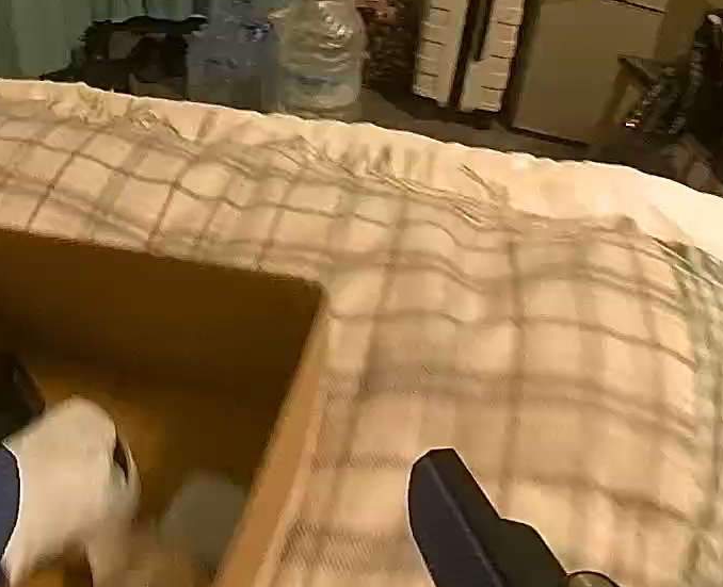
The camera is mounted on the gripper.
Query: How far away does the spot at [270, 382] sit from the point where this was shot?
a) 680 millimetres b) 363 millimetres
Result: b
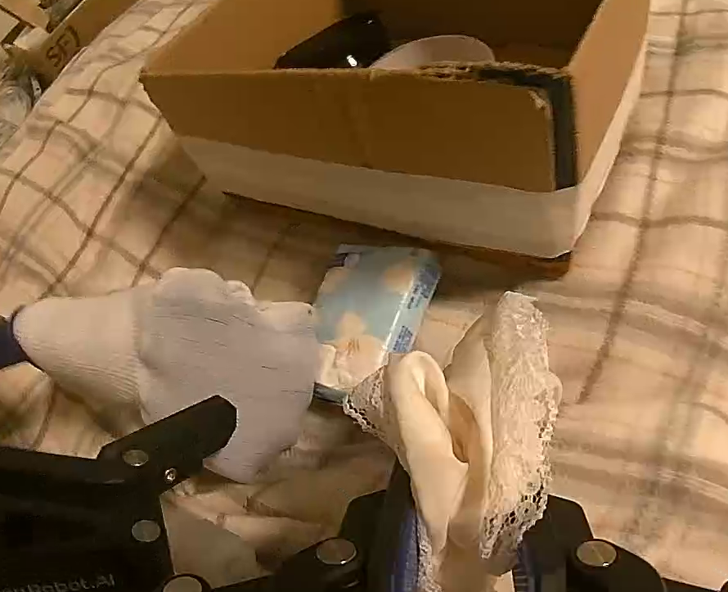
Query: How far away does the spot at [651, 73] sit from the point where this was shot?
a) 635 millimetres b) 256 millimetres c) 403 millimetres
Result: b
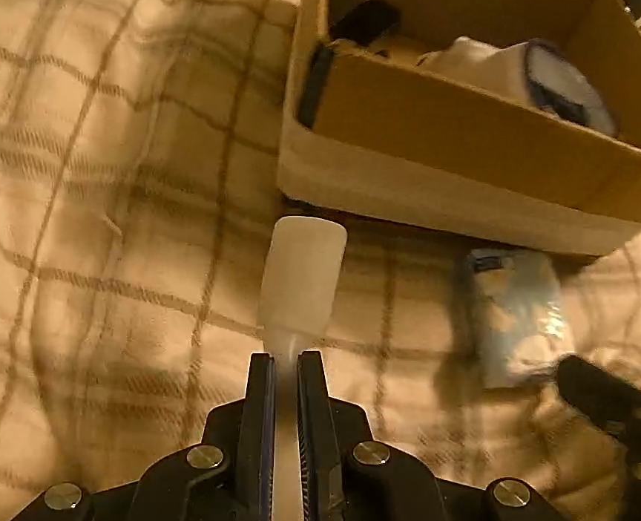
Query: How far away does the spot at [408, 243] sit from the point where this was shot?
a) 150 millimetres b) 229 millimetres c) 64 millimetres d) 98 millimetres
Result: b
